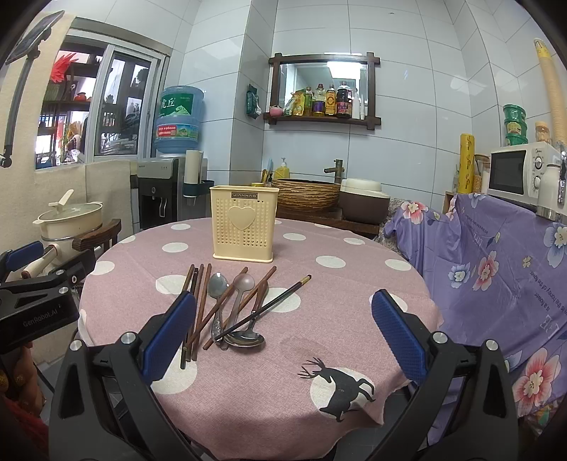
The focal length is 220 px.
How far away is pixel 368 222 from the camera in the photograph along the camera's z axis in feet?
2.964

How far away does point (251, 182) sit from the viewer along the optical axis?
1.391 meters

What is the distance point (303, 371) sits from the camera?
0.195 metres

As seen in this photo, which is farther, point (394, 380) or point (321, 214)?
point (321, 214)

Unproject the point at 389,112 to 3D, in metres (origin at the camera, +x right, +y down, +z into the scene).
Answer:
(0.680, -0.747, 1.128)

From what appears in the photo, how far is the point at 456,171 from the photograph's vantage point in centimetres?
104.2

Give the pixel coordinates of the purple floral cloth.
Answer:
(496, 270)

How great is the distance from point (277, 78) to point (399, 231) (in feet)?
4.192

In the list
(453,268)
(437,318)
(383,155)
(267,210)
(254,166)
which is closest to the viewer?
(437,318)

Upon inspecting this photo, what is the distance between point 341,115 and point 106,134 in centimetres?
139.5

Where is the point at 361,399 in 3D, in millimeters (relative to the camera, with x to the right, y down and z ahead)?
(78, 168, 156)

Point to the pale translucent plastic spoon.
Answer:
[245, 283]

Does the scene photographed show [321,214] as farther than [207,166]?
No

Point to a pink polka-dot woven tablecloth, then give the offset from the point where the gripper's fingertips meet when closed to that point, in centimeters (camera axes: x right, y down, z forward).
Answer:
(319,319), offset (5.1, 9.1, 15.9)

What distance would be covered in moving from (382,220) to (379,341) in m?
0.754

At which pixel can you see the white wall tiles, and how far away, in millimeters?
(408,106), 1070 millimeters

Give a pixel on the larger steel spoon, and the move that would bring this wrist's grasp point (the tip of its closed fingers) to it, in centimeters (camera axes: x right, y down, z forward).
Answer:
(245, 339), offset (-4.4, 8.7, 9.2)

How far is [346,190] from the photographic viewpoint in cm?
90.5

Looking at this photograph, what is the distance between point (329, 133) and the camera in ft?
4.249

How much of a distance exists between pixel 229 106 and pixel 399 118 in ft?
3.438

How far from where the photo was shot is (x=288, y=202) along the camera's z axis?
1058 millimetres

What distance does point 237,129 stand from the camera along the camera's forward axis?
112.6 centimetres

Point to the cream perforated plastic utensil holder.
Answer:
(243, 227)
